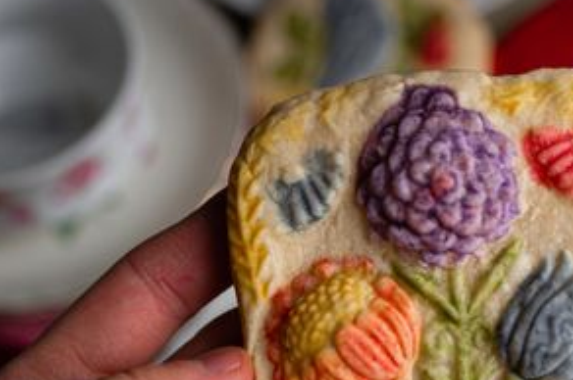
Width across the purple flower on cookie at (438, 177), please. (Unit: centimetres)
3.2cm.

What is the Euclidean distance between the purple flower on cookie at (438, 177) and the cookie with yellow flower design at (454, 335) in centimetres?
3.3cm.

